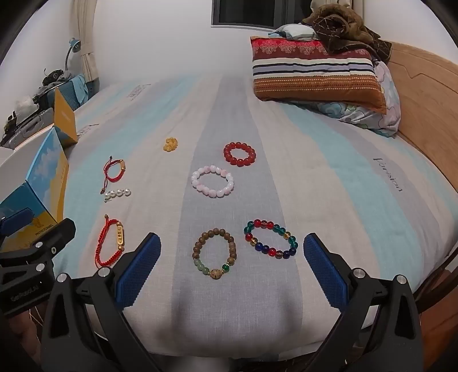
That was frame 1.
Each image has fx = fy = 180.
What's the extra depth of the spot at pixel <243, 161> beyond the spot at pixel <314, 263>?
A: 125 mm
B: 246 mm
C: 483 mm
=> B
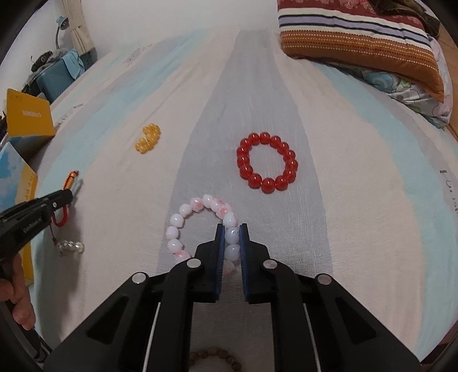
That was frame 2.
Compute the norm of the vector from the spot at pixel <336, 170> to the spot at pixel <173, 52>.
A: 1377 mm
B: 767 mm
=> B
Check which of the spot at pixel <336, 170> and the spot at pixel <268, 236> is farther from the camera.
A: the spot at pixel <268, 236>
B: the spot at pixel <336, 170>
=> B
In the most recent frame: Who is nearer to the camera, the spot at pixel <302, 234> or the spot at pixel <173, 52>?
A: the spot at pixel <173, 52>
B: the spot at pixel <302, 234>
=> B
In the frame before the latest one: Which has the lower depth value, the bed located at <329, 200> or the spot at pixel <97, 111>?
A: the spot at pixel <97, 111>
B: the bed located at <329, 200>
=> B
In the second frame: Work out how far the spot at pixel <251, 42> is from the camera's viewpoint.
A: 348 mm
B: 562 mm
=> B
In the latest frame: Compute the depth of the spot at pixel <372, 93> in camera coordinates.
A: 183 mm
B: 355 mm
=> B
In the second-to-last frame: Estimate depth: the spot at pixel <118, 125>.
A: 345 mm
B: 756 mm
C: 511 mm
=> C
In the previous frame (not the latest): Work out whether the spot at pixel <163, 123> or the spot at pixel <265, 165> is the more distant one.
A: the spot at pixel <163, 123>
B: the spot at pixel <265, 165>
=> A
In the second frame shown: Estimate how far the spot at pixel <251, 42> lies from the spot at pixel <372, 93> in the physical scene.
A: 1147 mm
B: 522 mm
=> B
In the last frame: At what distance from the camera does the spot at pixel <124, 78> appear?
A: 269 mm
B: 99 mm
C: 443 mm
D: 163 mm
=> C
